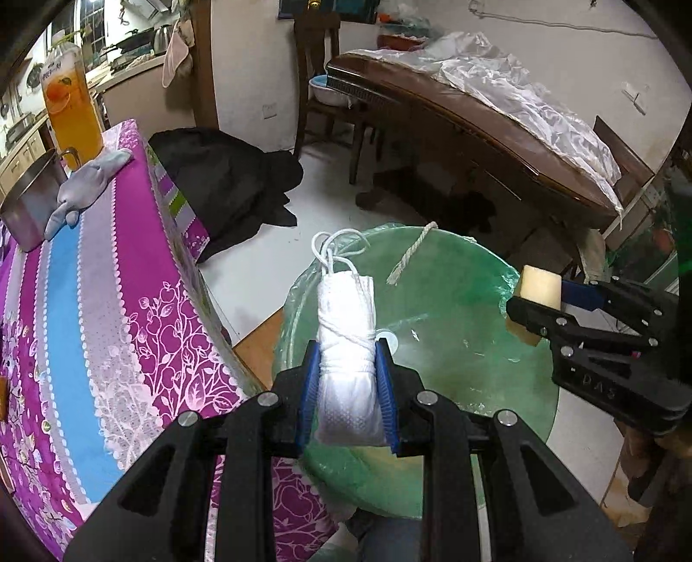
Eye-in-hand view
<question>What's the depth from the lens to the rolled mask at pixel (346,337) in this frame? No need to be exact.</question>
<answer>118 mm.</answer>
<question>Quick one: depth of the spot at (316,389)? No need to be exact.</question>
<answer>106 mm.</answer>
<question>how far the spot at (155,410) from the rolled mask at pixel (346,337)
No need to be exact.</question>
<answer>144 mm.</answer>
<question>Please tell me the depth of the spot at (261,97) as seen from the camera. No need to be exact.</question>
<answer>1120 mm.</answer>
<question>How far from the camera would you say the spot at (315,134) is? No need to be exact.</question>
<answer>1436 mm.</answer>
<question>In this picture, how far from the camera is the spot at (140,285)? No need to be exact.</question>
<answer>177 mm.</answer>
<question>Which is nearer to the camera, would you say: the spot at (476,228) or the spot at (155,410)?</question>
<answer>The spot at (155,410).</answer>
